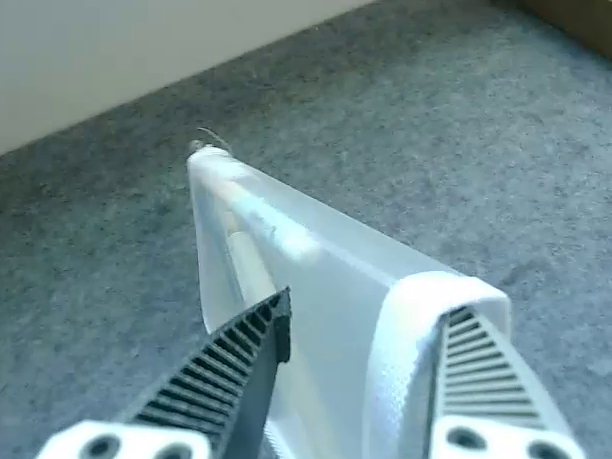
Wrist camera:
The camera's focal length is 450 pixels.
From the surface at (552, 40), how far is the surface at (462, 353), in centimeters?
It's about 47.7 cm.
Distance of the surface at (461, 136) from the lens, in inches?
Roughly 15.4 in.
